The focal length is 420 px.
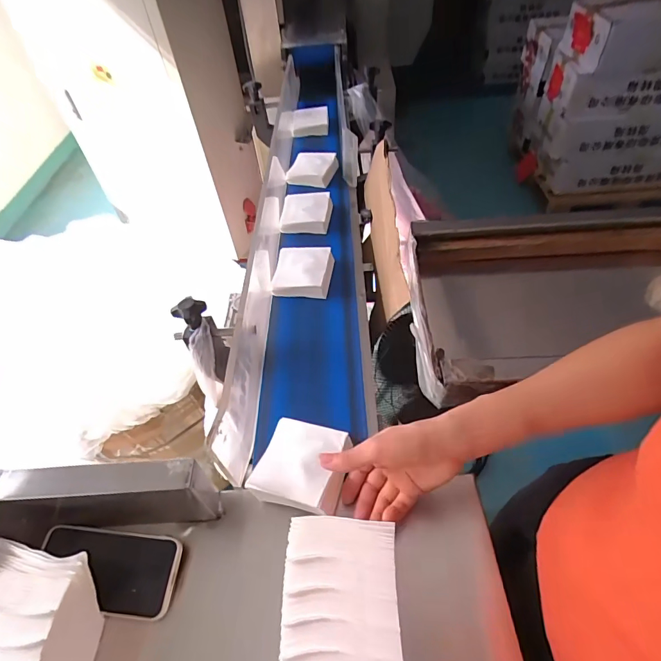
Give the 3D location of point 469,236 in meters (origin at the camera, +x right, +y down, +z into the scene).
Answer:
(0.221, -0.149, 0.664)

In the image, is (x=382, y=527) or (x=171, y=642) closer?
(x=382, y=527)

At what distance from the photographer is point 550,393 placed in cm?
38.8

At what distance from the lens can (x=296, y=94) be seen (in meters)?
1.39

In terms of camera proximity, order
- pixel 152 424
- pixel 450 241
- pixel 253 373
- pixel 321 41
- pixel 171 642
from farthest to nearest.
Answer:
pixel 321 41
pixel 152 424
pixel 450 241
pixel 253 373
pixel 171 642

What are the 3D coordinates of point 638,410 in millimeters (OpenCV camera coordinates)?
(272, 71, 369)

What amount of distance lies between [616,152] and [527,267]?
2.05 m

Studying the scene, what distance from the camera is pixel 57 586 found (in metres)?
0.37

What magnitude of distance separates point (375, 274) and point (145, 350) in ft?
2.40

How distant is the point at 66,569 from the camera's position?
1.250 ft

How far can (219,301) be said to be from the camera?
7.145 feet

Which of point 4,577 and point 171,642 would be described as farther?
point 171,642

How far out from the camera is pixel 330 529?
378mm

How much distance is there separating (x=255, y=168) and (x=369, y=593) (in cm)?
187.1

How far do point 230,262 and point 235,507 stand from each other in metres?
1.76

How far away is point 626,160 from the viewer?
87.14 inches

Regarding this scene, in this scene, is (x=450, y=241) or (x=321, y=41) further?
(x=321, y=41)

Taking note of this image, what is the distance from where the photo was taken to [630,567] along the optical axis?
0.847 ft

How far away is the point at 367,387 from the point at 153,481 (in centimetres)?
37.0

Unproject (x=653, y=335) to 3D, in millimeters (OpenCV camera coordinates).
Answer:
(285, 5, 369)

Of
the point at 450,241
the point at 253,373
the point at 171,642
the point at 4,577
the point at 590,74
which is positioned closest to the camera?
the point at 4,577

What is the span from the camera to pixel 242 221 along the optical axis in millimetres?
2038

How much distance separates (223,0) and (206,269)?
41.52 inches
